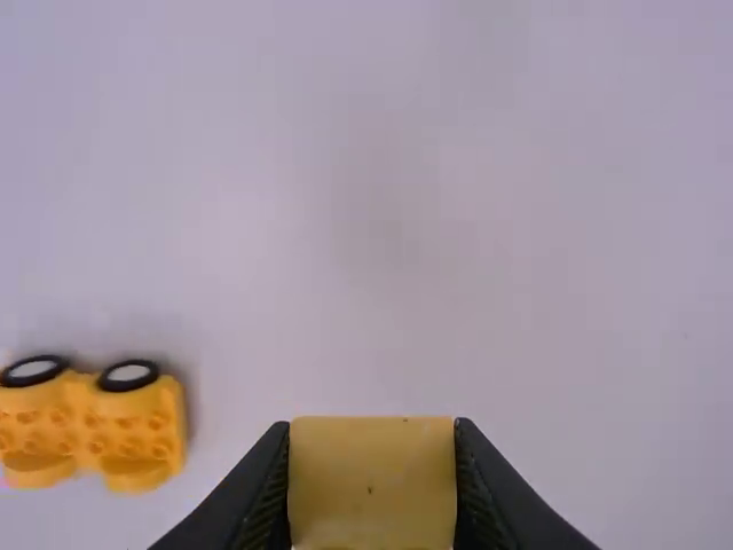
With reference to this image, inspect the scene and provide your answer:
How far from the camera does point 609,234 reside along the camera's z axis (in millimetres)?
207

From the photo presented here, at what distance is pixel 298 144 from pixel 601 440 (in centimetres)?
21.8

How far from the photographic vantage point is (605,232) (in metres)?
0.21

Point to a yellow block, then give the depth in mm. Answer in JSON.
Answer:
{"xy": [371, 477], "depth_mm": 83}

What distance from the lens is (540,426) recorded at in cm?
23.7

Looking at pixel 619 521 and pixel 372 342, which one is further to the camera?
pixel 619 521

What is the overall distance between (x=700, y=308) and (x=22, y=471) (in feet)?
1.11

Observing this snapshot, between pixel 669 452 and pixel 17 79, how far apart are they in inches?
14.40

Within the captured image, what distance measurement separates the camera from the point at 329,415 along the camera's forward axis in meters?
0.24

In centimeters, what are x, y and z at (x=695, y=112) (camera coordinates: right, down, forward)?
(14.1, -7.2, 19.2)

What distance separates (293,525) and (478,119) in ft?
0.56

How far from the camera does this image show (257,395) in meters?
0.23

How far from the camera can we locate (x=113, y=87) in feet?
0.64

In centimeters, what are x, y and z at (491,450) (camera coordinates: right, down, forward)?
(2.1, 2.9, 7.6)

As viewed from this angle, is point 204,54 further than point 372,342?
No

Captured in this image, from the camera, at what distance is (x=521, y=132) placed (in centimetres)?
19.5

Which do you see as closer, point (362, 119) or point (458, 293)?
point (362, 119)

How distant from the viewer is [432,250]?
0.21 metres
